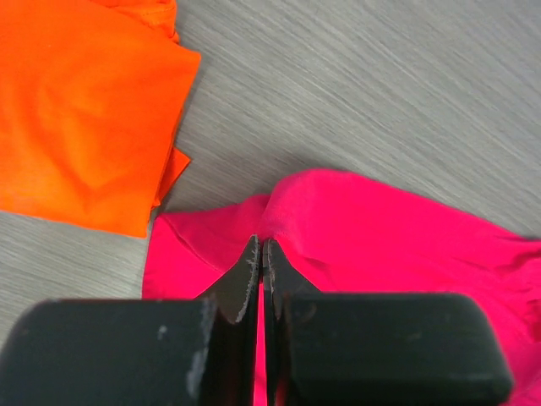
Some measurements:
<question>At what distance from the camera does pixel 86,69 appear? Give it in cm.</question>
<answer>around 25.7 cm</answer>
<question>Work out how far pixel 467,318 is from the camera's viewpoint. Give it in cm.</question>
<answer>around 3.3 cm</answer>
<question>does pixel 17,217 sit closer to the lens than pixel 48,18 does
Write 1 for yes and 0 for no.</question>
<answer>0</answer>
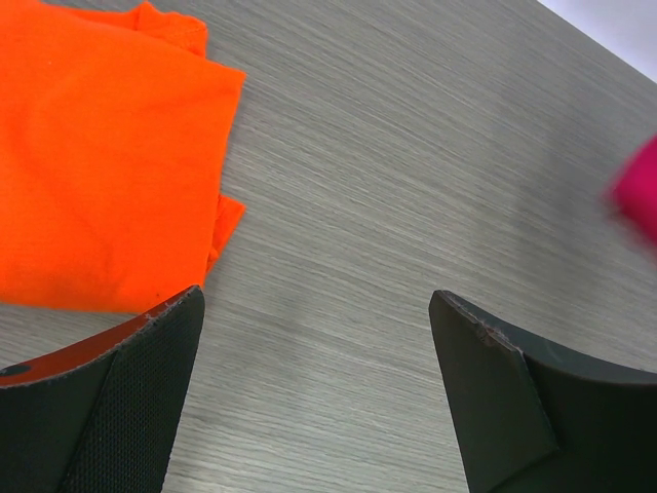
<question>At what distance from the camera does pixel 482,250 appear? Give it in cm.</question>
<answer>around 34.9 cm</answer>
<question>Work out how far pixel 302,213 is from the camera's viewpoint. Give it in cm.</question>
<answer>around 29.4 cm</answer>
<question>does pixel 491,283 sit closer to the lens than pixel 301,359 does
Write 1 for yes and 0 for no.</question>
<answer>0</answer>
